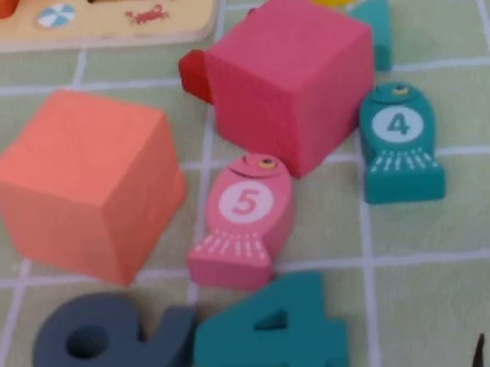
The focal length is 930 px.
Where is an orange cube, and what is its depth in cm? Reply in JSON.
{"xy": [88, 184], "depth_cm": 24.3}
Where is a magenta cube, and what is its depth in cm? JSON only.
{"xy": [290, 77], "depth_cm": 26.6}
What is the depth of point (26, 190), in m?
0.24
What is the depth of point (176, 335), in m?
0.23
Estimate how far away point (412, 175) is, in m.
0.27
